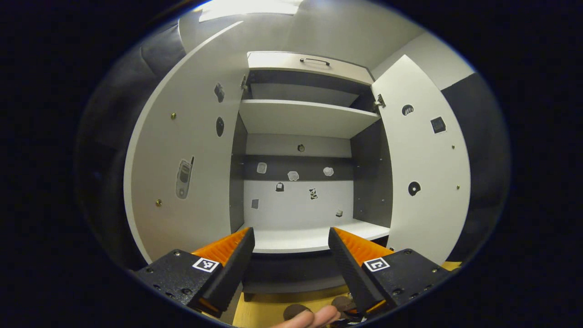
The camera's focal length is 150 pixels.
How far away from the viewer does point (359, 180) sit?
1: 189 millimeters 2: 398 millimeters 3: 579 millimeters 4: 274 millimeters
3
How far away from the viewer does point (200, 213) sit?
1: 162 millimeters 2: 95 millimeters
1
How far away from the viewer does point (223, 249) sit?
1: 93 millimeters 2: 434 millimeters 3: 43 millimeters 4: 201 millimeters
1
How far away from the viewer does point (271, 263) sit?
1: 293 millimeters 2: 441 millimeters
2
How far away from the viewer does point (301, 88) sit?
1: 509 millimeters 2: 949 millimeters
1
